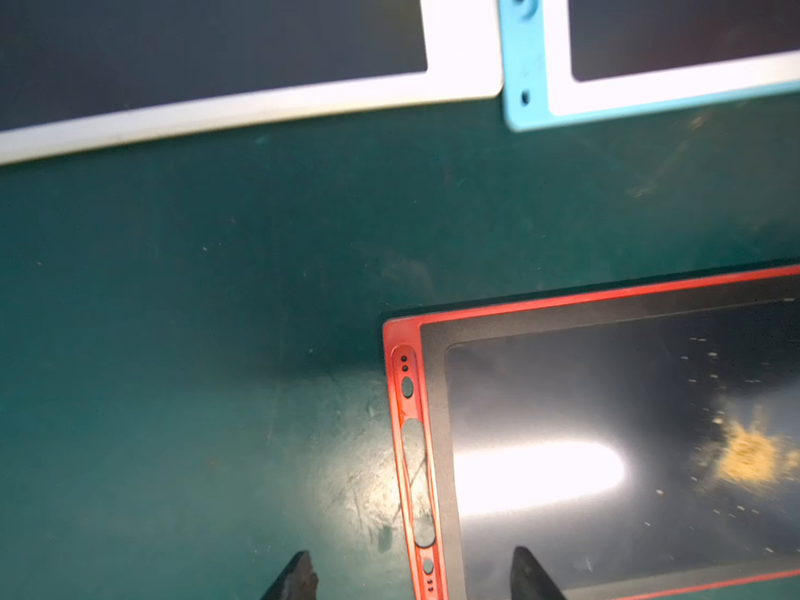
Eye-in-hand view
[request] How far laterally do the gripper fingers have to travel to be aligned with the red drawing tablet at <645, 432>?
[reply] 105 millimetres to the right
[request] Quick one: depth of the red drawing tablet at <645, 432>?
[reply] Roughly 163 millimetres
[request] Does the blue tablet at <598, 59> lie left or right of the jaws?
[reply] Right
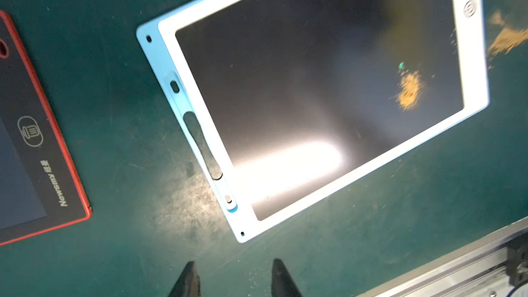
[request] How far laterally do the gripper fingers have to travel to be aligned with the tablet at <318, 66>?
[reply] 71 millimetres to the right
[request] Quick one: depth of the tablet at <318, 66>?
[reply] Roughly 198 millimetres
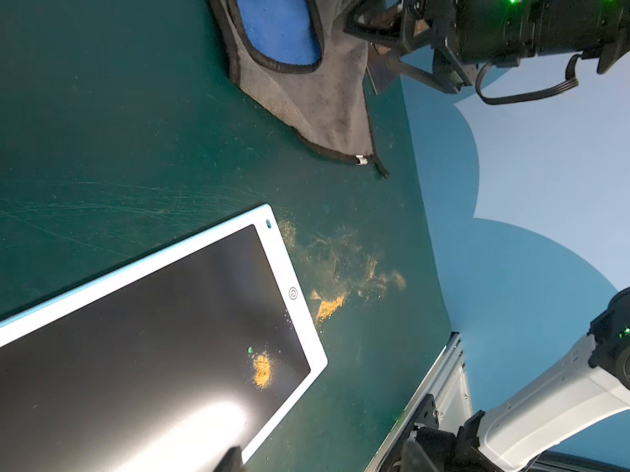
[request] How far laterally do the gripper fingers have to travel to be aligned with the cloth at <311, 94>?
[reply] 16 millimetres to the left
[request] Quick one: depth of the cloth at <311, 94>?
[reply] Roughly 401 millimetres
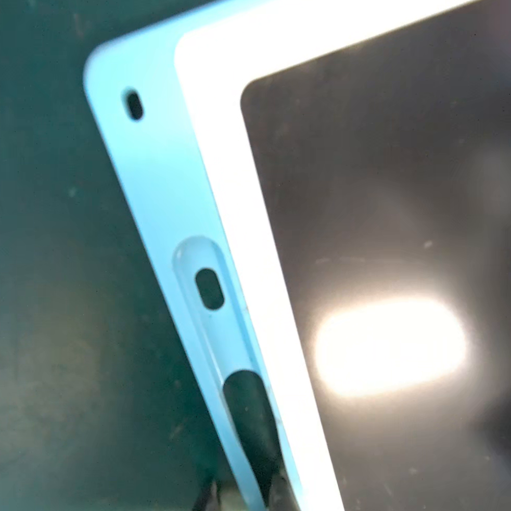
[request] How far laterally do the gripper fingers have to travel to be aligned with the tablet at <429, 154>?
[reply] 36 millimetres to the right
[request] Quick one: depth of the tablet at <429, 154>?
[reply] Roughly 68 millimetres
